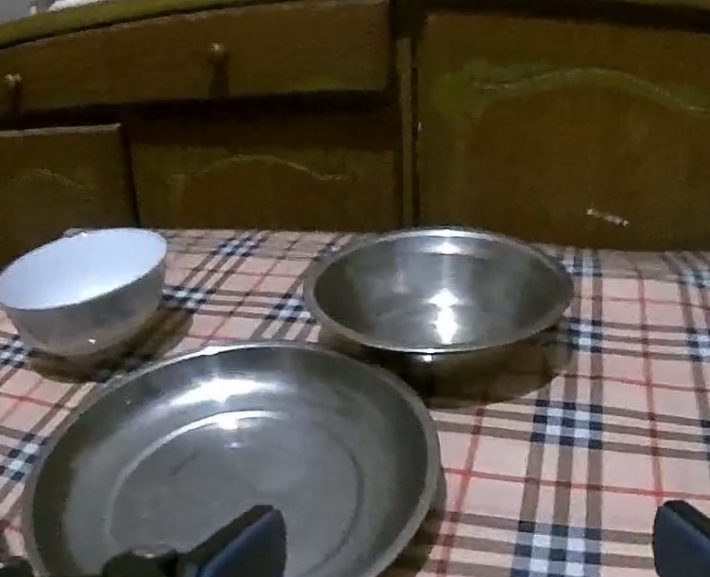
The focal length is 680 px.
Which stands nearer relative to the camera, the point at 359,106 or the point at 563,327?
the point at 563,327

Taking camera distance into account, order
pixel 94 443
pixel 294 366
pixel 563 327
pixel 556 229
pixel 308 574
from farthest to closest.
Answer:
1. pixel 556 229
2. pixel 563 327
3. pixel 294 366
4. pixel 94 443
5. pixel 308 574

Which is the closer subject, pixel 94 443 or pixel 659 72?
pixel 94 443

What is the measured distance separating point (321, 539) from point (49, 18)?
2.680 feet

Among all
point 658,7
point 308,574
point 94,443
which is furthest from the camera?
point 658,7

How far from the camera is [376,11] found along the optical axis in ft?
2.17

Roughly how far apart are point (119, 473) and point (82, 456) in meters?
0.02

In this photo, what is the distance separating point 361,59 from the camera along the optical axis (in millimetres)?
689

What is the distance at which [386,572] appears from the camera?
0.925ft

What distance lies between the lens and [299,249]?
23.78 inches

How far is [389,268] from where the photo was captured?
0.48 m

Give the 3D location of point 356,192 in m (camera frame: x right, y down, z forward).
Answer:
(0.000, -0.110, 0.777)

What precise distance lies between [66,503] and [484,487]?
0.706 feet

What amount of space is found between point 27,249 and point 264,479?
81.0 cm

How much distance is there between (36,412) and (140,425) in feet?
0.31

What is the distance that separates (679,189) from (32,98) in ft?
2.76

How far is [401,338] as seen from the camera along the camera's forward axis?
1.499ft

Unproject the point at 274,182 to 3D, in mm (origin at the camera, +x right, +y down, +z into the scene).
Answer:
(-98, -127, 808)

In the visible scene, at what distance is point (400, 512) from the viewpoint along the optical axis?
29.1cm

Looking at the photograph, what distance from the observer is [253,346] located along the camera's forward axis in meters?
0.40

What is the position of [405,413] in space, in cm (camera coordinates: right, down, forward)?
(2.5, 6.4, 34.3)

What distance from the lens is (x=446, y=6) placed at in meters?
0.66

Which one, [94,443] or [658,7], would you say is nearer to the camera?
[94,443]
